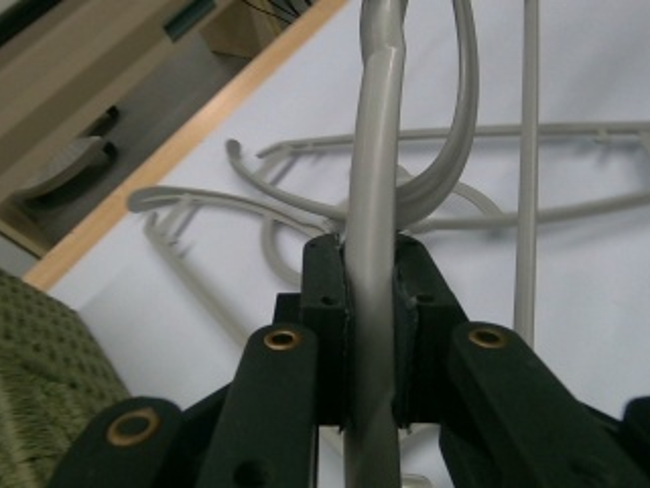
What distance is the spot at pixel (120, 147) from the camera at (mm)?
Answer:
Close to 1856 millimeters.
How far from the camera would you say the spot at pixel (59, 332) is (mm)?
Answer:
That's 327 millimeters.
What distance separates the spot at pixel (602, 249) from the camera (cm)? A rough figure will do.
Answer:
Close to 27 centimeters.
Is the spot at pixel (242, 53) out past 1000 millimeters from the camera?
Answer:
Yes.
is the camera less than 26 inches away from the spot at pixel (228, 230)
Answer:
Yes.
